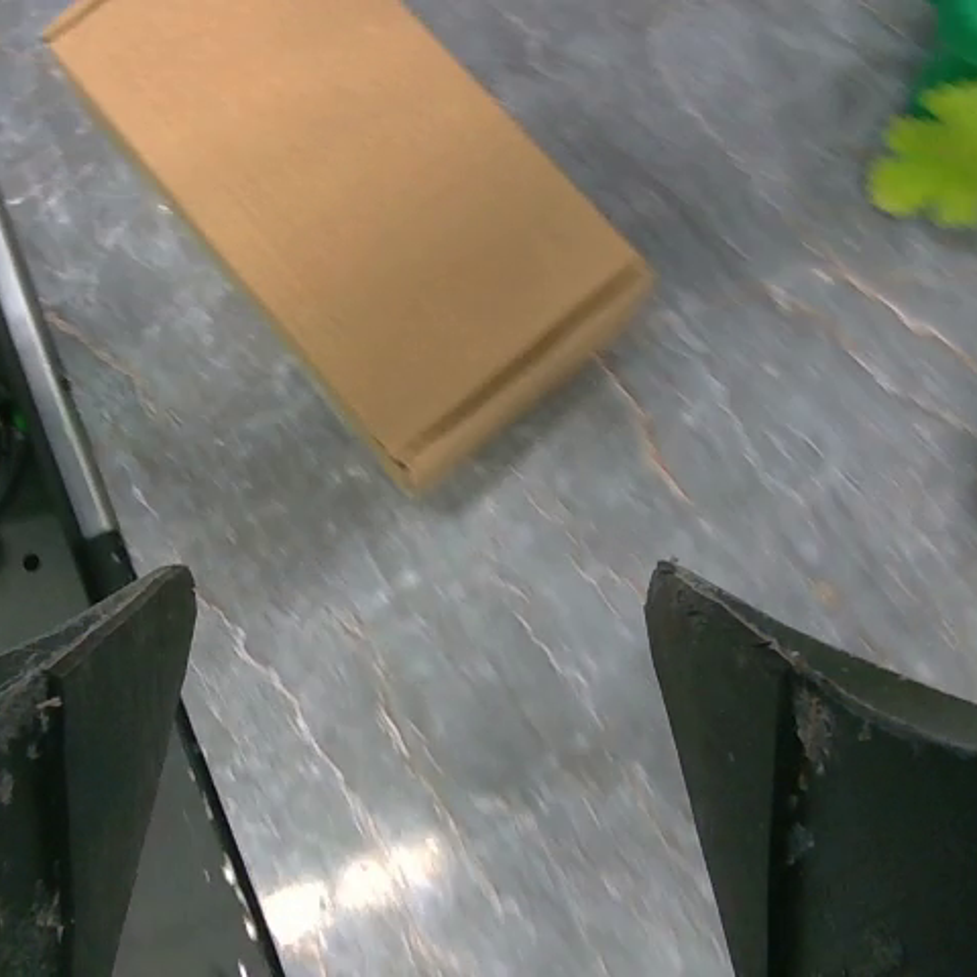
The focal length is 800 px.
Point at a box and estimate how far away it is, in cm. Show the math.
Pixel: (436, 269)
Endpoints: (228, 267), (465, 72)
Size in the image = √((465 − 228)² + (267 − 72)²) = 307 px
Real size ≈ 9.1 cm
Distance = focal length × real size ÷ size in the image = 800 × 9.1 ÷ 307 = 23.7 cm
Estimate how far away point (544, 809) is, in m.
0.257
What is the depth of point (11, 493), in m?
0.276
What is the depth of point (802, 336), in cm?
26.5
